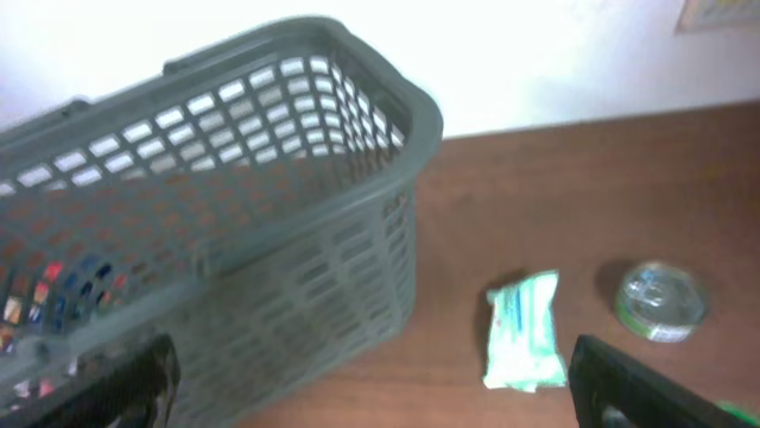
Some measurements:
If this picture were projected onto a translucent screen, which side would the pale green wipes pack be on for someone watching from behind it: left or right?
left
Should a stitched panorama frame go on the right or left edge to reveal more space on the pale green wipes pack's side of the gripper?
right
